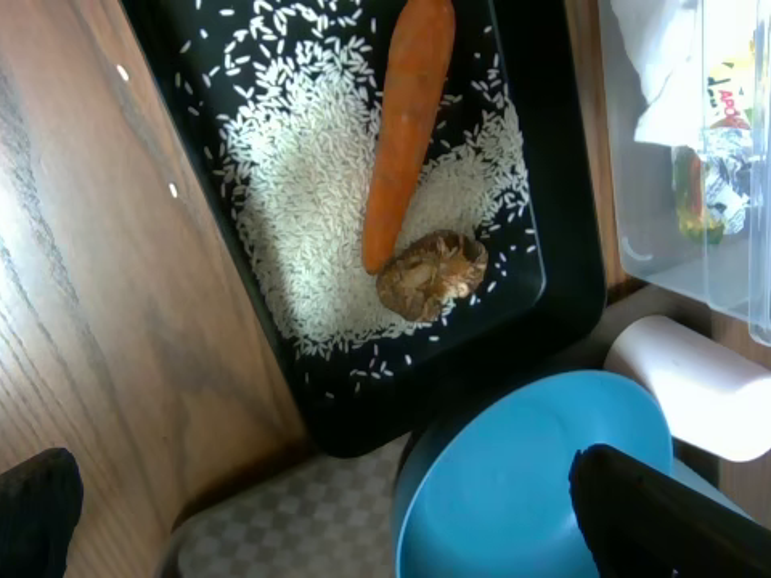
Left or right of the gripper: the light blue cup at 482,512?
Right.
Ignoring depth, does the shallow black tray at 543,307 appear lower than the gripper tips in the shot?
No.
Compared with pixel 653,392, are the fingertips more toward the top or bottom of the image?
Bottom.
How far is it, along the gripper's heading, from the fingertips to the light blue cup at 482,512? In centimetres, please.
19.4cm.
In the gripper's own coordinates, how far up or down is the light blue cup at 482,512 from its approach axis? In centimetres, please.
23.5cm down.
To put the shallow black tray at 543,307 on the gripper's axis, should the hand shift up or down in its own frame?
Down.
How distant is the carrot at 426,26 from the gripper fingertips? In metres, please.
0.212m.
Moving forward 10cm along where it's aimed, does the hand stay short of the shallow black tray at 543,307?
Yes.
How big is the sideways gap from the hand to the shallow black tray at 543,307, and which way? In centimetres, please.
13.6cm right.
